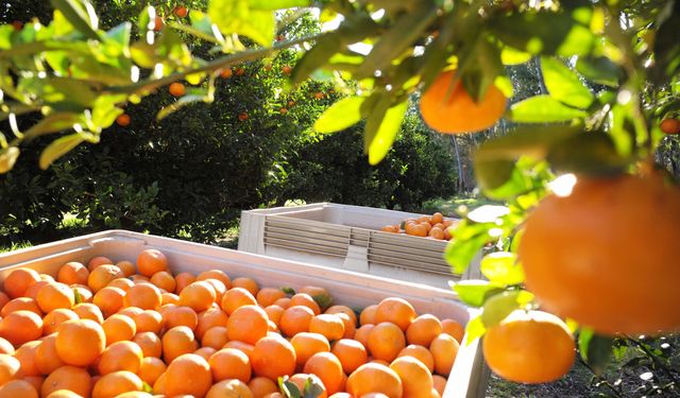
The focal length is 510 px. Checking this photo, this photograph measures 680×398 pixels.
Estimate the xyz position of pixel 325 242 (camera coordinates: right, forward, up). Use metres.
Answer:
(-0.08, 2.78, -0.24)

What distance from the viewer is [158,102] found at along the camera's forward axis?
3955 mm

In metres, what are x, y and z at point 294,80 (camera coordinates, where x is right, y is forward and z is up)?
(-0.04, 0.44, 0.10)

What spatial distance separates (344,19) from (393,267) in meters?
2.31

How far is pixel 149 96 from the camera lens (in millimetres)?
3951

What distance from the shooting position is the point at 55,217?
12.4ft

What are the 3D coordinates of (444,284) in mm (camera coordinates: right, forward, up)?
(503, 2453, -413)

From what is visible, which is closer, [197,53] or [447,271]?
[447,271]

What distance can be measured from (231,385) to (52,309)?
69 cm

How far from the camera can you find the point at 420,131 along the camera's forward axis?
1052 cm

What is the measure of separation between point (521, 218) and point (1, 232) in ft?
14.3

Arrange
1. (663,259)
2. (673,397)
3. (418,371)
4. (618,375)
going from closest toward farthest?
(663,259) < (418,371) < (673,397) < (618,375)

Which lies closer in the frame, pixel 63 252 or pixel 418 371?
pixel 418 371

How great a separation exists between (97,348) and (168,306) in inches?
13.1

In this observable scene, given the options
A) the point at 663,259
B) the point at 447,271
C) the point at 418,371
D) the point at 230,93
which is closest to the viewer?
the point at 663,259

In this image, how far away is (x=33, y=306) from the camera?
1.49 meters

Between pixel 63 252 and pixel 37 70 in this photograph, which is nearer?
pixel 37 70

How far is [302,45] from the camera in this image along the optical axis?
52cm

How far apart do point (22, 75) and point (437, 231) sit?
2686 mm

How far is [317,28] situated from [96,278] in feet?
13.6

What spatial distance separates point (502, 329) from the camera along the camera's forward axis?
493mm

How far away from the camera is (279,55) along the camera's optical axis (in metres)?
4.66

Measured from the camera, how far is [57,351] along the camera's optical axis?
1.23 meters
